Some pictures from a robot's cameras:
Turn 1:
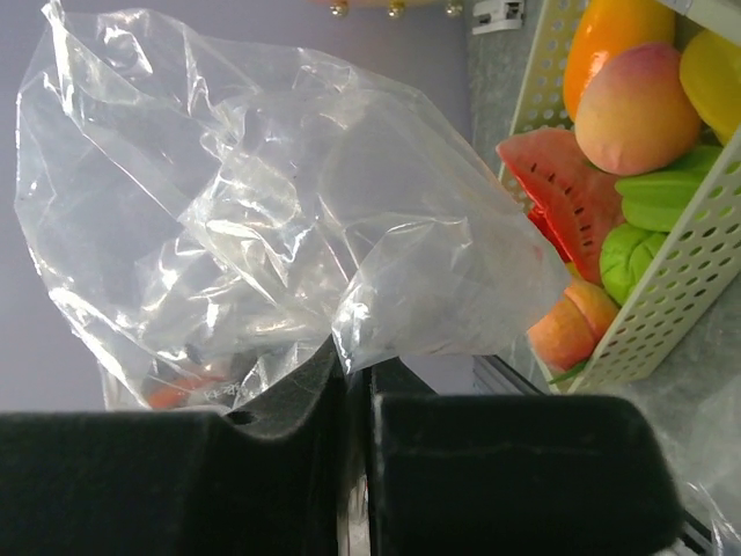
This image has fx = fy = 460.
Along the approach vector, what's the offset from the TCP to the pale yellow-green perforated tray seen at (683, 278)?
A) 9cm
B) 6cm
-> A
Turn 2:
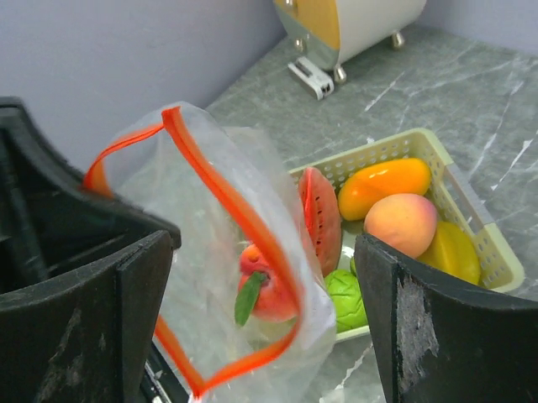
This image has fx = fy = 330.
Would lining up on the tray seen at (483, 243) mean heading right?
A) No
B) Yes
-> B
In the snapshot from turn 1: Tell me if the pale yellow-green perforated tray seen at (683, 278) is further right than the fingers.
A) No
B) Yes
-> B
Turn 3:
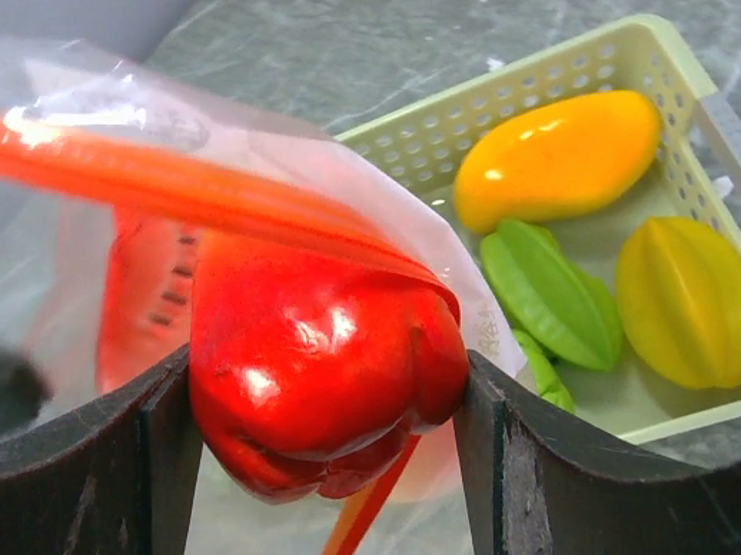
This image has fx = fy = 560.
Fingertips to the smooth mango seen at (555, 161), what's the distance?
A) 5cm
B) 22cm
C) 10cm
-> B
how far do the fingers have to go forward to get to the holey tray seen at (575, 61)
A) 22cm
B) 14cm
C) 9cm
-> A
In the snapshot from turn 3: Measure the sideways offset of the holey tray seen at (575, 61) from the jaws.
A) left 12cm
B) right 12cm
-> B
